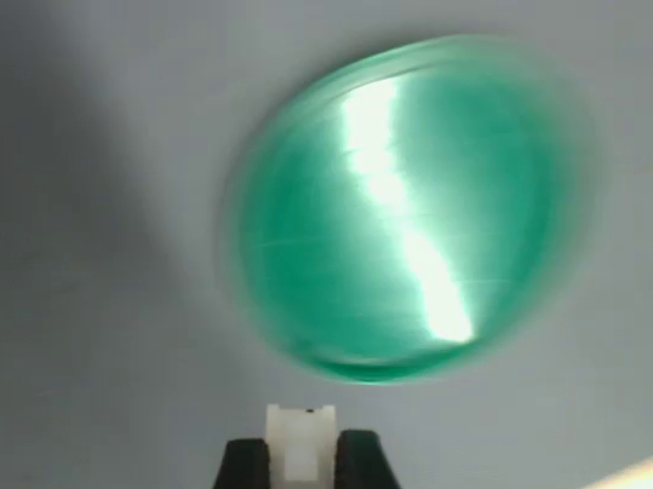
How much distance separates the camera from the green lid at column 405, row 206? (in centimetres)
~20.1 cm.

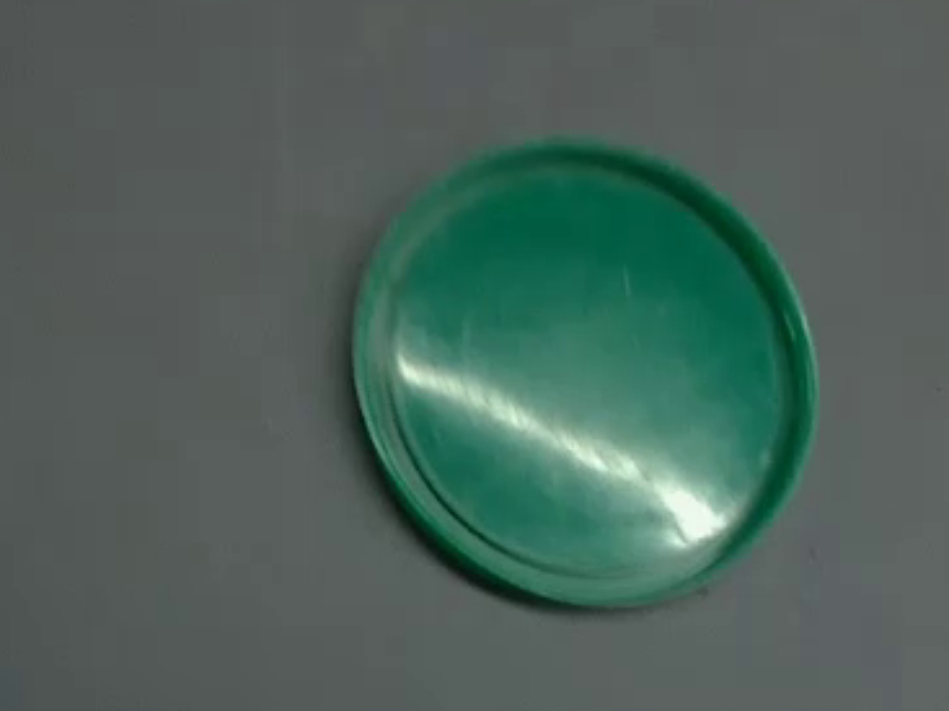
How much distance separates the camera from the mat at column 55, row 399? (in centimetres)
~26.1 cm.

